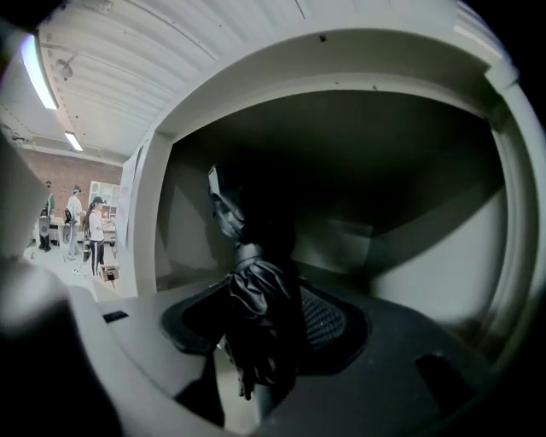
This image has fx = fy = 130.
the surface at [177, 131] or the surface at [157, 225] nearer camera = The surface at [177, 131]
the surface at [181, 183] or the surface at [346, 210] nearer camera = The surface at [181, 183]
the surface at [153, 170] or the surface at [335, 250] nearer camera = The surface at [153, 170]
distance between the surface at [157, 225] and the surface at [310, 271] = 15.7 inches
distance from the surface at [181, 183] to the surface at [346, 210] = 16.0 inches
